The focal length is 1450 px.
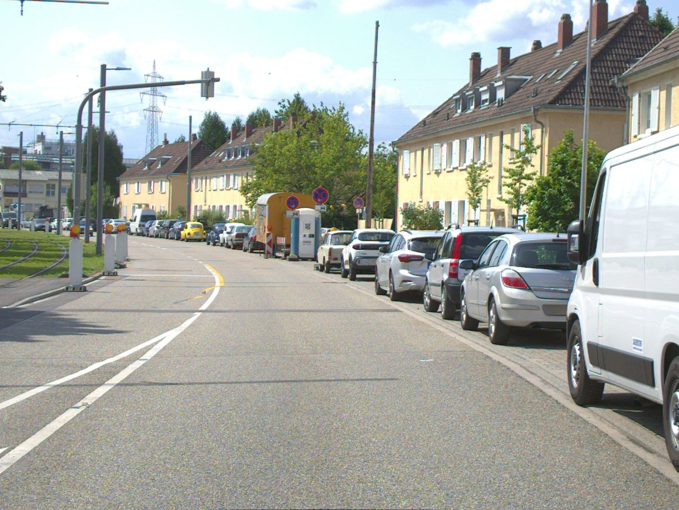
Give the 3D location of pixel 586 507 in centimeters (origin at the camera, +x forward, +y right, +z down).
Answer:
(772, 130, 133)

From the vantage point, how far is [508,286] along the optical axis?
1856 cm

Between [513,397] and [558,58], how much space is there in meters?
56.8

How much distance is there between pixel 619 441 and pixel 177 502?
3.65 meters

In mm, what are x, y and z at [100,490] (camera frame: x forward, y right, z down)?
(8229, -1355, 1326)

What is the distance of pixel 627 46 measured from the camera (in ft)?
192

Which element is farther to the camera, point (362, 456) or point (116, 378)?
point (116, 378)

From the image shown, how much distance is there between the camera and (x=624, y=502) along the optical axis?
794 cm

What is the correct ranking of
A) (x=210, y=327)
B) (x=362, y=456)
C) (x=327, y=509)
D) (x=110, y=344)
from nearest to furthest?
1. (x=327, y=509)
2. (x=362, y=456)
3. (x=110, y=344)
4. (x=210, y=327)

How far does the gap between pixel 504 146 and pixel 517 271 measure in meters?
47.2

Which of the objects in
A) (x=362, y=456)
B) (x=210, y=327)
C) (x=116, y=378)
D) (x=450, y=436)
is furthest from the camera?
(x=210, y=327)

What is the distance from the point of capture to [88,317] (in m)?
23.0

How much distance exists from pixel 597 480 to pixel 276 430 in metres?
2.72

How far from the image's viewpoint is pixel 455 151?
73.8 m

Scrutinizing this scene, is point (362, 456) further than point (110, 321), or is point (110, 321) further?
point (110, 321)

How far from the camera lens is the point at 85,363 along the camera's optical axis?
15463 mm

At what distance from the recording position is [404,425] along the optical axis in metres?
11.0

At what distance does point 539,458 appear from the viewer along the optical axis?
9348 mm

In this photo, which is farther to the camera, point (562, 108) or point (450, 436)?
point (562, 108)

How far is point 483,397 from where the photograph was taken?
1270 cm

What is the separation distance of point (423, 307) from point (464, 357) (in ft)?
33.2

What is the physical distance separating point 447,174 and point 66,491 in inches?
2694

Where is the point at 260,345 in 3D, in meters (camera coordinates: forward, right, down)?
(18.06, -0.98, 1.12)
